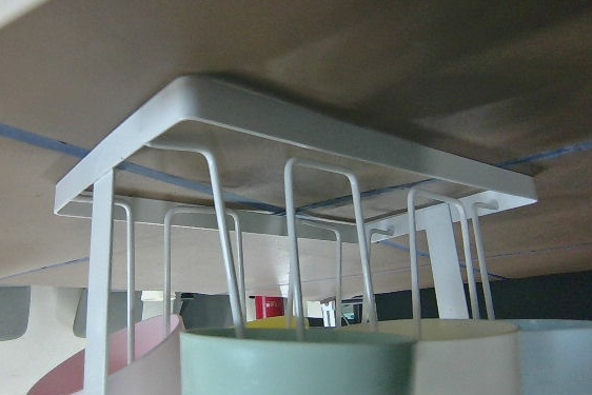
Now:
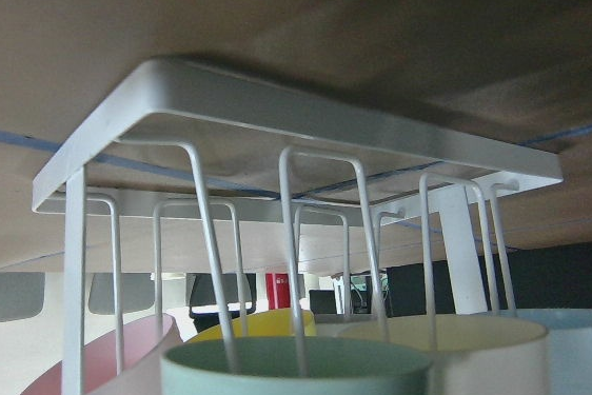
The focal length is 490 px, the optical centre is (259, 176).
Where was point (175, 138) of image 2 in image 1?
[197, 146]
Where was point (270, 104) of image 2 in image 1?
[281, 118]
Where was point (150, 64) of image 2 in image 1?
[183, 80]
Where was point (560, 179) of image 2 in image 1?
[535, 200]
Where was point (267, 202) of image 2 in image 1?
[266, 216]
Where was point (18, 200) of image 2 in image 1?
[36, 205]
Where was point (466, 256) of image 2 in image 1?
[450, 272]
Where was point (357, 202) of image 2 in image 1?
[350, 219]
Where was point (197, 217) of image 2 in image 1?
[202, 226]
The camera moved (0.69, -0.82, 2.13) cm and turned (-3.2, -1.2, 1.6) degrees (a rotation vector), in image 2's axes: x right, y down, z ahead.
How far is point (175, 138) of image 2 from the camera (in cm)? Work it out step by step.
Same point in image 1: (197, 146)
Lens distortion: small
Without the rotation = (197, 146) rotated by (3.2, 1.2, -1.6) degrees = (206, 120)
Parallax in x = 206 - 175 = 31 px
Pixels from centre = 206 - 259 = -53 px
Depth = (focal length · move right - pixels from centre · move ahead) / parallax = (490 · 0.69 - (-53) · 2.13) / 31 = (338.1 - (-112.89)) / 31 = 450.99 / 31 = 14.5 cm
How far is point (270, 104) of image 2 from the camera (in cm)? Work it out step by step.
Same point in image 1: (281, 118)
Lens distortion: small
Without the rotation = (281, 118) rotated by (3.2, 1.2, -1.6) degrees = (289, 89)
Parallax in x = 289 - 270 = 19 px
Pixels from centre = 289 - 259 = 30 px
Depth = (focal length · move right - pixels from centre · move ahead) / parallax = (490 · 0.69 - 30 · 2.13) / 19 = (338.1 - 63.9) / 19 = 274.2 / 19 = 14.4 cm
